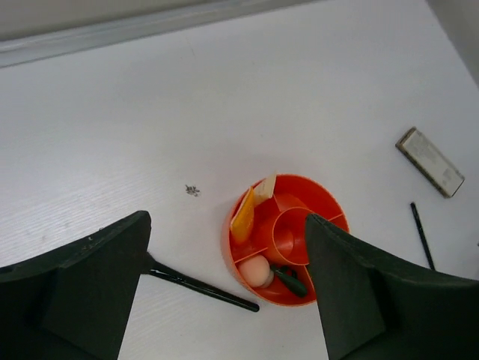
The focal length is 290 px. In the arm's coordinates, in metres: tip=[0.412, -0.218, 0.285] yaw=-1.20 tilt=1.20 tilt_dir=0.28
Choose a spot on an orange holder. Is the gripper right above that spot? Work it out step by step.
Orange holder: pixel (291, 236)
Going straight down, the gripper lands at: (188, 253)
Offset right in the image ≈ 0.135 m
Offset up in the image ≈ 0.022 m
Image right, in the arm's axes = (cos(yaw), sin(yaw)) = (cos(-1.20), sin(-1.20)) = (0.362, -0.932)
Image up, in the arm's axes = (-sin(yaw), cos(yaw)) = (0.932, 0.362)
Move = offset right × image right + offset up × image up = 0.135 × (0.362, -0.932) + 0.022 × (0.932, 0.362) = (0.069, -0.118) m
New position = tip + move = (0.412, -0.218) + (0.069, -0.118) = (0.481, -0.336) m
Distance to move = √(0.069² + (-0.118)²) = 0.137 m
Lined up (within 0.02 m)? 0.137 ≥ 0.02, so no
